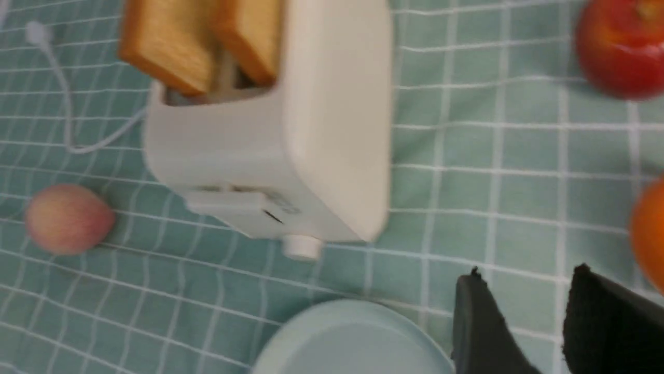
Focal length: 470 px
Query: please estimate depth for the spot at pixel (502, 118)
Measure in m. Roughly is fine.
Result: About 0.40 meters.
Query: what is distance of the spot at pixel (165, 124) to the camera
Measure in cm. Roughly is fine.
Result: About 30 centimeters.
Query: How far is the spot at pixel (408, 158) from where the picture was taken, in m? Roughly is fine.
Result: About 0.42 meters.
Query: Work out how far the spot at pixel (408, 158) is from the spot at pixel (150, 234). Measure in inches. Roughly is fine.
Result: About 12 inches.
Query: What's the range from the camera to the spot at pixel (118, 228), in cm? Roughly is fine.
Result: About 54 centimeters.
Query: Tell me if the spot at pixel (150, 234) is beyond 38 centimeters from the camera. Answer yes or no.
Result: Yes.
